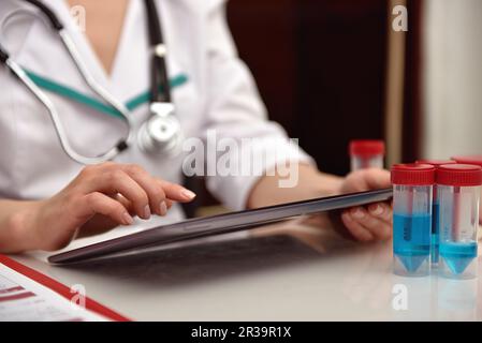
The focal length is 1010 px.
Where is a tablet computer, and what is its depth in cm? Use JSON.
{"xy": [216, 224], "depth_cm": 73.6}
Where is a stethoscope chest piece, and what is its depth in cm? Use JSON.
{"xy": [161, 131], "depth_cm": 107.7}
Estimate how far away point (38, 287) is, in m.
0.744
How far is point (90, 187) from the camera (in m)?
0.802
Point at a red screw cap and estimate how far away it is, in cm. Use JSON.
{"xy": [413, 174], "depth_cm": 76.6}
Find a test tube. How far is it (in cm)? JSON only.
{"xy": [412, 218], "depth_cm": 78.3}
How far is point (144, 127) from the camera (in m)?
1.085
